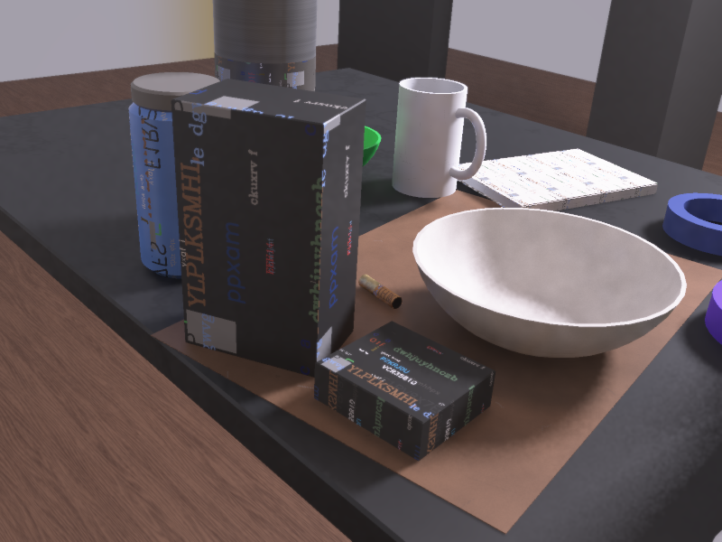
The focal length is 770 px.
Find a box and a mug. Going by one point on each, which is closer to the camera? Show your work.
Box: pixel (404, 387), depth ≈ 45.2 cm
Mug: pixel (433, 137), depth ≈ 77.9 cm
Comparison: 45.2 < 77.9
Answer: box
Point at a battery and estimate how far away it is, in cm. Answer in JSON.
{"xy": [380, 291], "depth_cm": 59.8}
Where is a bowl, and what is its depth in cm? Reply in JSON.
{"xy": [547, 280], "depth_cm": 62.8}
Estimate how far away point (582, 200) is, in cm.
80.6
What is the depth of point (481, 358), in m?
0.54
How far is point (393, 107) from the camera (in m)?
1.13
